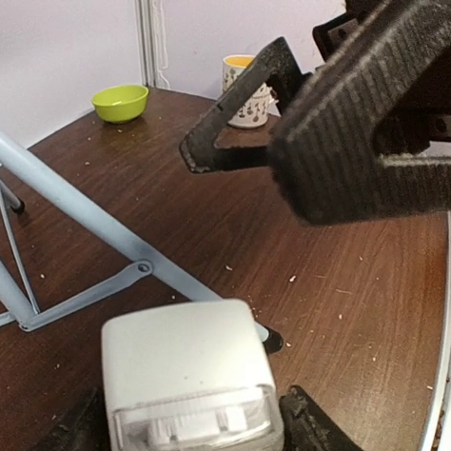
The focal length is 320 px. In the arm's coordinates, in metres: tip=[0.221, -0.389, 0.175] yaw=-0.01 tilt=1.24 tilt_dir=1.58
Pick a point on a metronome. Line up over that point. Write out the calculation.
Metronome: at (188, 381)
Going straight down, the gripper lands at: (195, 404)
Offset right in the image ≈ 0.000 m
Offset up in the image ≈ -0.005 m (measured parallel to the ground, though from here the point appears above the landing spot)
Image right, in the arm's axes = (cos(yaw), sin(yaw)) = (cos(-0.01), sin(-0.01)) = (1.000, -0.010)
Image up, in the arm's axes = (-sin(yaw), cos(yaw)) = (0.010, 1.000)
Move = offset right × image right + offset up × image up = 0.000 × (1.000, -0.010) + (-0.005) × (0.010, 1.000) = (0.000, -0.005) m
Target = tip + move = (0.221, -0.389) + (0.000, -0.005) = (0.221, -0.394) m
Length of the move = √(0.000² + (-0.005)²) = 0.005 m
Already lined up (within 0.02 m)? 0.005 < 0.02, so yes
